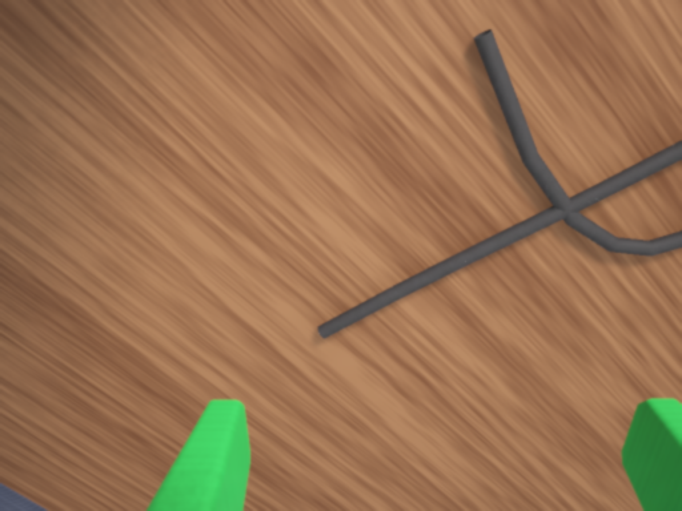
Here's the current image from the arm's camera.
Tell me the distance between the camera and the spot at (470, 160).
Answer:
It's 0.189 m away.
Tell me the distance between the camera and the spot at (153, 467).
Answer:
It's 0.272 m away.
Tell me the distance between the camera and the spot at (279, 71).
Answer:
It's 0.178 m away.
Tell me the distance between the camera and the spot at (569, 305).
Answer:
It's 0.216 m away.
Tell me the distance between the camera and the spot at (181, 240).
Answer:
It's 0.209 m away.
